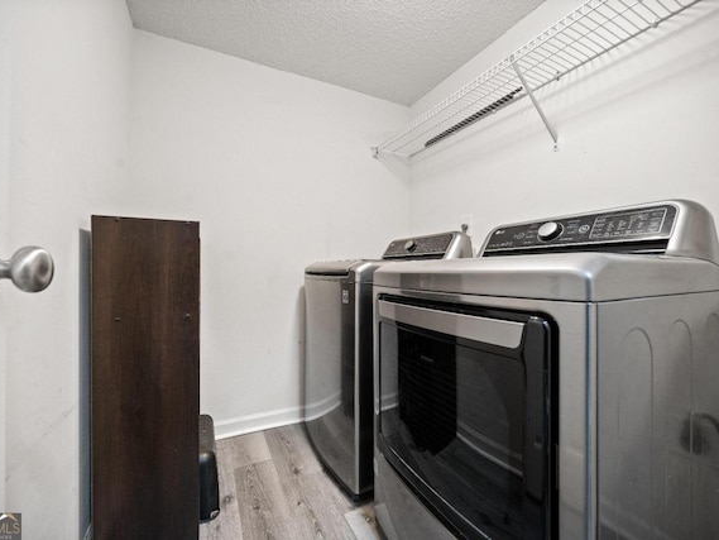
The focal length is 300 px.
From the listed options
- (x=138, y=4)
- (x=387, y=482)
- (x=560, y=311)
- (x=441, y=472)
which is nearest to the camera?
(x=560, y=311)

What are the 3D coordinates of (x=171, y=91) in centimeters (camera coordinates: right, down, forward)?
(-103, -97, 160)

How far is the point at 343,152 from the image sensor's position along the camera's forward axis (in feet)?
6.88

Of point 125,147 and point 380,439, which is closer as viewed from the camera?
point 380,439

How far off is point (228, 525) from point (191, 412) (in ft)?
1.59

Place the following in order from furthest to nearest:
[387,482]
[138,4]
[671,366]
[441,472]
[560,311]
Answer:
[138,4]
[387,482]
[441,472]
[671,366]
[560,311]

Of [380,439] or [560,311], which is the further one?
[380,439]

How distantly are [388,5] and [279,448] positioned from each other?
2.28 metres

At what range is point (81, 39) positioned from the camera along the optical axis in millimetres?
909

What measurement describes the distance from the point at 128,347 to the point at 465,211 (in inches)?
69.6

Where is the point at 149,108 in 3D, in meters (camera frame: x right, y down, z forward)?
(-1.12, -0.86, 1.55)

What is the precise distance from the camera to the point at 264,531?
1112 mm

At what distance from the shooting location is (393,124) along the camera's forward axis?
7.53 feet

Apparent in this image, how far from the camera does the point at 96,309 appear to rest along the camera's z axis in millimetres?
948

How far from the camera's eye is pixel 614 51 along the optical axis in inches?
47.2

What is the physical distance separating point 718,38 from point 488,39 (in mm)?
962

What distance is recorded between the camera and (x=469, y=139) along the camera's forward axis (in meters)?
1.83

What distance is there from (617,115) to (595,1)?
408 millimetres

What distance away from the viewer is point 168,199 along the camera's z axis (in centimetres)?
159

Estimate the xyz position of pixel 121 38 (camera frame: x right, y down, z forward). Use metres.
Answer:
(-1.09, -1.05, 1.32)

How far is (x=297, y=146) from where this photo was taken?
1938 millimetres

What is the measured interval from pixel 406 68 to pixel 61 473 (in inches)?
93.9
